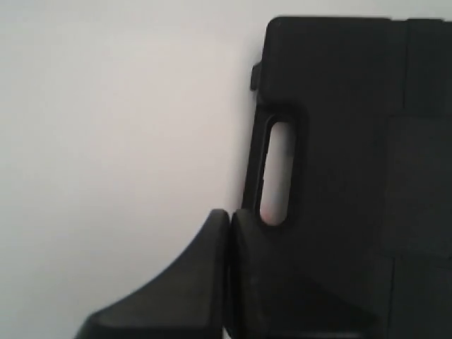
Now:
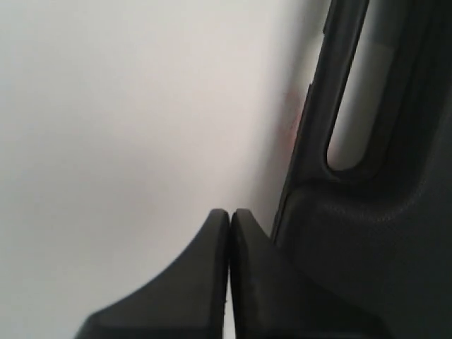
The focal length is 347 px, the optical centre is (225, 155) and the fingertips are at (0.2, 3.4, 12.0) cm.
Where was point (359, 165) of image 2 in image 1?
[282, 220]
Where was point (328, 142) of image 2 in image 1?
[259, 202]
